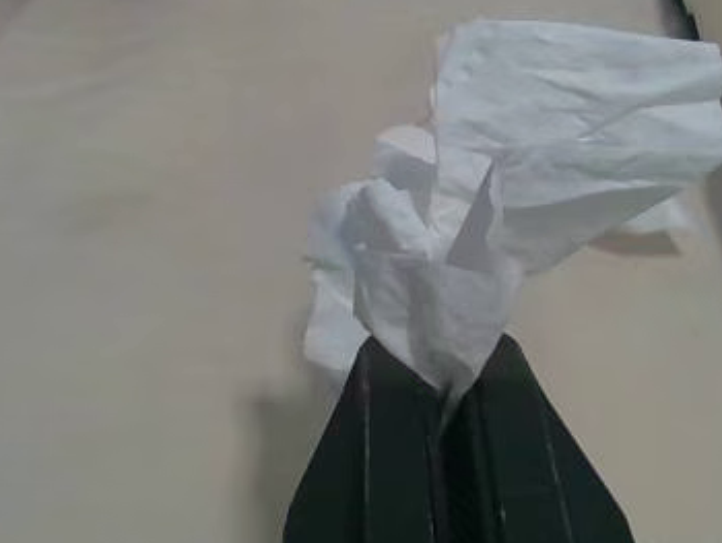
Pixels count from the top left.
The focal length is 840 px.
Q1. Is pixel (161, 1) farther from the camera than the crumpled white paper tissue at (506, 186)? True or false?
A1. True

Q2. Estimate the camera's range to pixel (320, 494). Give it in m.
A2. 0.075 m

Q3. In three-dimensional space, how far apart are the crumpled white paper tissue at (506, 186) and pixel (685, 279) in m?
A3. 0.162 m

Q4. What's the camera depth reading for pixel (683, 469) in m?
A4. 0.195 m

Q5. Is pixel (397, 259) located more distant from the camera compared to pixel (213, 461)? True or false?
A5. False

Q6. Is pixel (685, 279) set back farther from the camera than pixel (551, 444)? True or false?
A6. True

